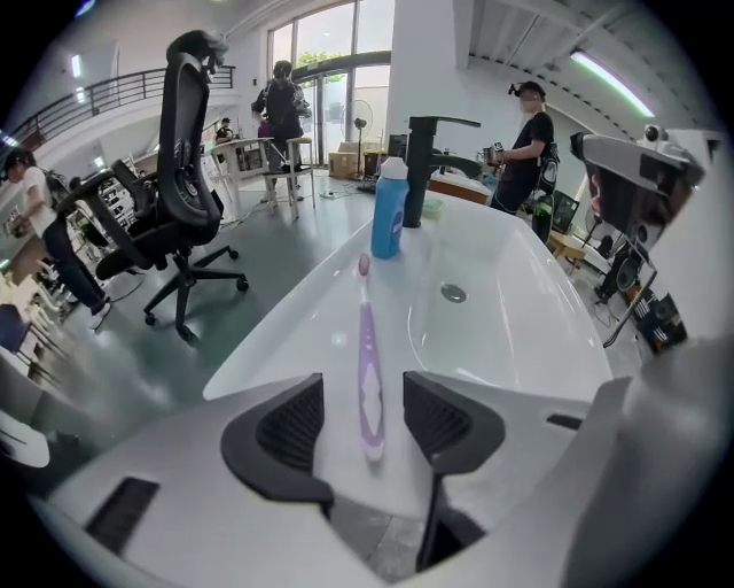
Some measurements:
[INFO] depth at pixel (411,171): 0.23 m
[INFO] depth at pixel (332,215): 1.60 m
[INFO] depth at pixel (318,224): 1.42 m
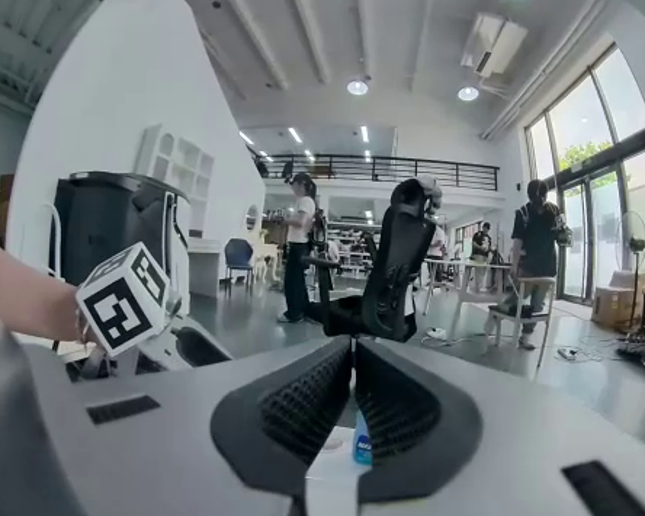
[INFO] depth at pixel (260,35): 3.86 m
[INFO] depth at pixel (552,284): 1.05 m
[INFO] depth at pixel (544,250): 1.32 m
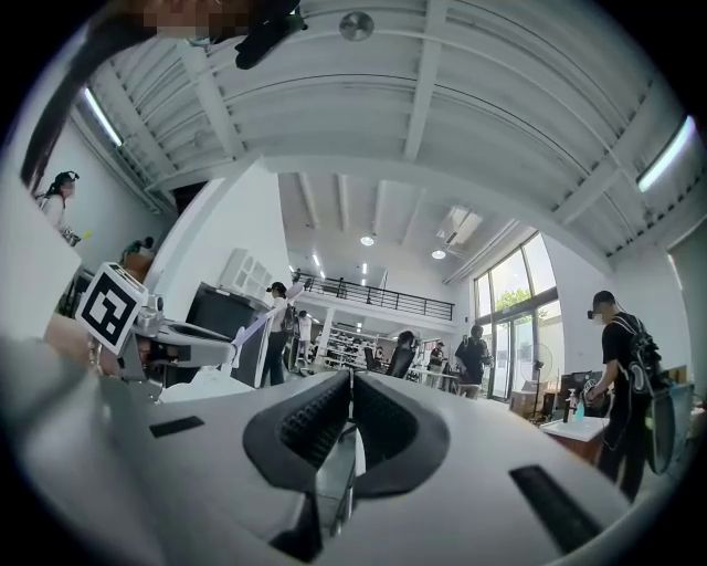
[INFO] depth at pixel (340,245): 7.51 m
[INFO] depth at pixel (425,291): 7.14 m
[INFO] depth at pixel (433,168): 1.19 m
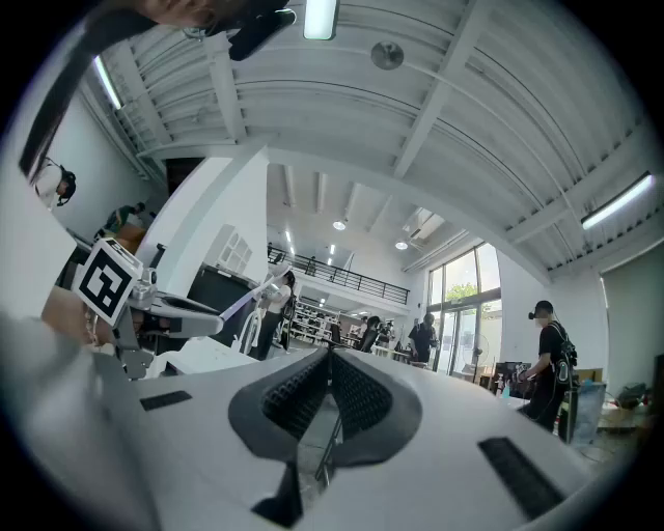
[INFO] depth at pixel (330,286): 6.84 m
[INFO] depth at pixel (325,212): 7.54 m
[INFO] depth at pixel (440,279): 6.07 m
